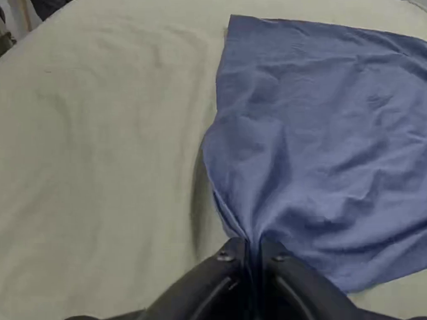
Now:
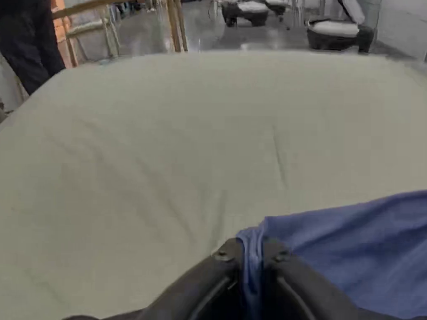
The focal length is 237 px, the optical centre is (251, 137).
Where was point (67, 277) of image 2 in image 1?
[96, 101]
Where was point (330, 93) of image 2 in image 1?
[336, 5]
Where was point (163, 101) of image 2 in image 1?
[187, 0]
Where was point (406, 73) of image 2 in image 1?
[409, 8]
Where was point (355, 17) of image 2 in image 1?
out of view
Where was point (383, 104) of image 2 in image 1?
[384, 19]
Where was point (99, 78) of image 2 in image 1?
out of view
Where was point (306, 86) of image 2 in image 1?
out of view
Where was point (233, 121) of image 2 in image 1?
[251, 10]
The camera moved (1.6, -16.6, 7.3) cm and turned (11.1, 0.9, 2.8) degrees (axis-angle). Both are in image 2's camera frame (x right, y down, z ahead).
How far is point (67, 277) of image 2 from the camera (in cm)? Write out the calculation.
In image 1: (96, 101)
Lens distortion: too large to triangulate
Depth ≈ 20.8 cm
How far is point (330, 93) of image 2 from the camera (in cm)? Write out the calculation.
In image 1: (336, 5)
Lens distortion: too large to triangulate
Depth ≈ 61.1 cm
